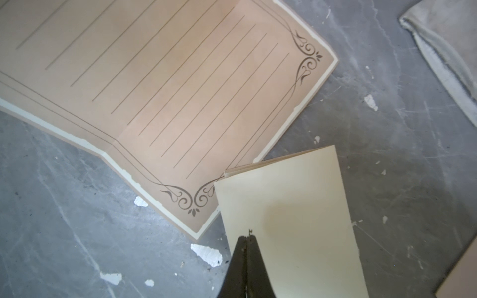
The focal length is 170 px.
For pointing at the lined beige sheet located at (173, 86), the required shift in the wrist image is up.
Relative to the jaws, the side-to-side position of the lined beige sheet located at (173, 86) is 5.8 cm to the left.
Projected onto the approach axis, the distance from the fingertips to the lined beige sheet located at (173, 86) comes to 7.9 cm.
